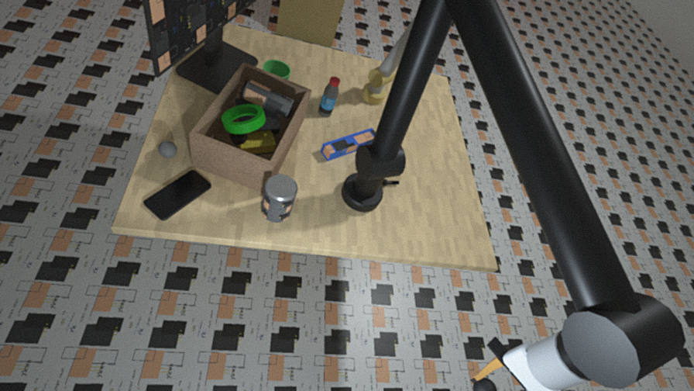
i need the depth for the spot at 589,184
=> about 247.3 centimeters
What depth does the camera see the sponge at pixel 259,143 at?
=> about 97.0 centimeters
I'm trying to figure out if the can at pixel 267,98 or the spot at 585,264 is closer to the camera. Which?
=> the spot at 585,264
Can you estimate how far the sponge at pixel 259,143 is from the can at pixel 267,98?
=> about 11.6 centimeters
how far is the spot at 195,70 from the phone at pixel 177,195 in real life
=> about 43.8 centimeters
Depth of the phone at pixel 177,195 from the viewer?
=> about 86.0 centimeters
Which one is closer to the lens, the spot at 101,302 or the spot at 687,301, in this image?
=> the spot at 101,302
Looking at this photo, what's the depth of the spot at 195,70?
=> about 109.1 centimeters
